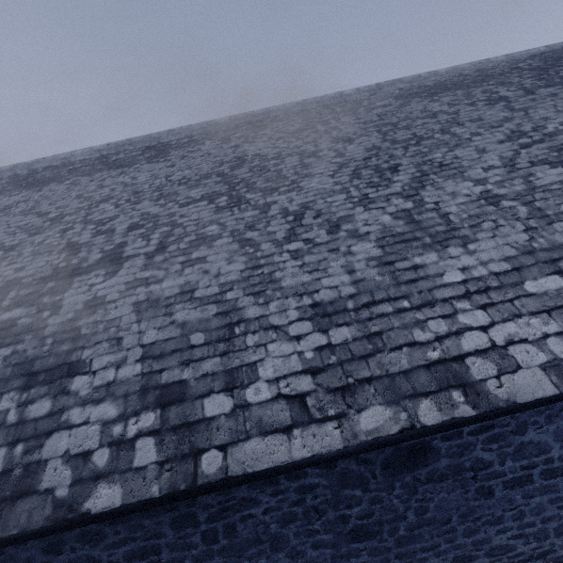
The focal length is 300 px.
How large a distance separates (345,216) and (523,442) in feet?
13.3

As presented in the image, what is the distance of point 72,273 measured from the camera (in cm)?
552

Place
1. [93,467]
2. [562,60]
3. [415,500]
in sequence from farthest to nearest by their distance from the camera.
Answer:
[562,60] > [415,500] > [93,467]

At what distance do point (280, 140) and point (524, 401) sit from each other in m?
7.31

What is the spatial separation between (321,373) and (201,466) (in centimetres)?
171

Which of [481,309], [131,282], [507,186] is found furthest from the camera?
[507,186]

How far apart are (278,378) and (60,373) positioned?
3092 millimetres

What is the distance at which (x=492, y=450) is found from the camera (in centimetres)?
363

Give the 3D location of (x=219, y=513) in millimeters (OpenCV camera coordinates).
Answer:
(-711, 2660, 3442)

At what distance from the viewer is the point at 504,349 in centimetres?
376

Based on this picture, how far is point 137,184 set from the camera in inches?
292

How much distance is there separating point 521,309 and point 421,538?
10.3 feet

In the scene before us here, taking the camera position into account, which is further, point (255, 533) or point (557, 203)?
point (557, 203)

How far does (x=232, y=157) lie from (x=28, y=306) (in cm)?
539

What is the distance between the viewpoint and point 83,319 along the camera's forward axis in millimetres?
4739

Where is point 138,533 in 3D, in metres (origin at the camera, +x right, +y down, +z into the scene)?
(-1.62, 2.86, 3.39)

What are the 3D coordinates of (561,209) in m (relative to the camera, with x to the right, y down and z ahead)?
(4.66, -1.20, 5.11)

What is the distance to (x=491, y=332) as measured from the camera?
3.91 meters

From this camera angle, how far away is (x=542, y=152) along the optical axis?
6.12 metres

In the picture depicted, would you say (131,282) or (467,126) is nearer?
(131,282)

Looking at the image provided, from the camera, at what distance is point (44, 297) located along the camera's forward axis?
519cm

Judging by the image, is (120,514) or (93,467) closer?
(120,514)

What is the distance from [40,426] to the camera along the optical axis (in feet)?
12.3
